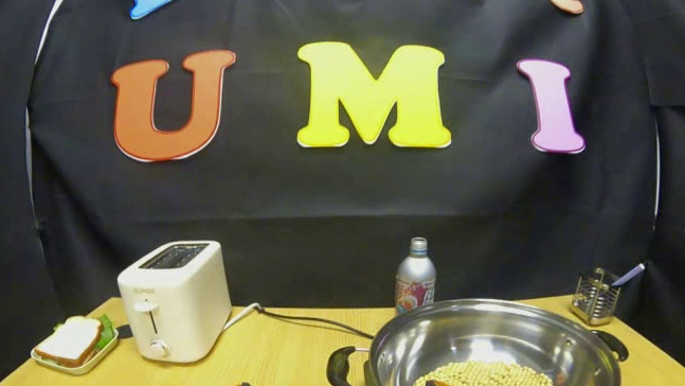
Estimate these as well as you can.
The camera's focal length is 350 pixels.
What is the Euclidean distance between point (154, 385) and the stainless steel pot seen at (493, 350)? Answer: about 46.1 cm
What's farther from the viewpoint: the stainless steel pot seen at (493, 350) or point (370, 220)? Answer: point (370, 220)
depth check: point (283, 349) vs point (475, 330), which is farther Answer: point (283, 349)
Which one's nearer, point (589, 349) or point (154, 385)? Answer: point (589, 349)
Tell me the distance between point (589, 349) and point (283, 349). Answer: about 43.0 cm
